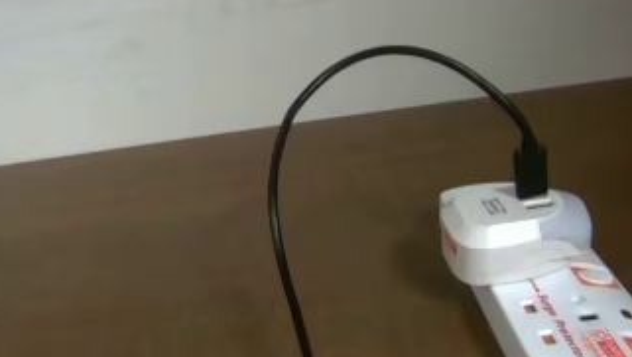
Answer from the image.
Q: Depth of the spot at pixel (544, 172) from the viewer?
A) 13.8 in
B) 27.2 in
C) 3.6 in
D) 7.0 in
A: A)
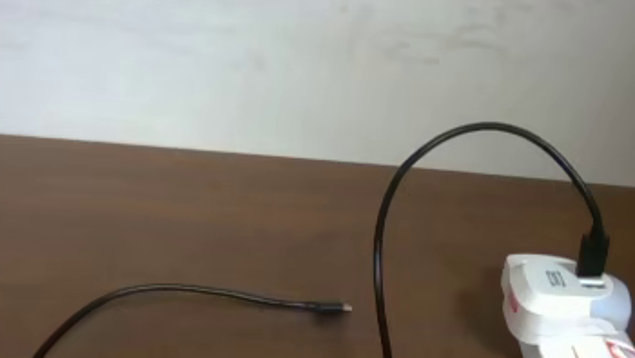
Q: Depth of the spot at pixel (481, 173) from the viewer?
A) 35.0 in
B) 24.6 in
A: B)
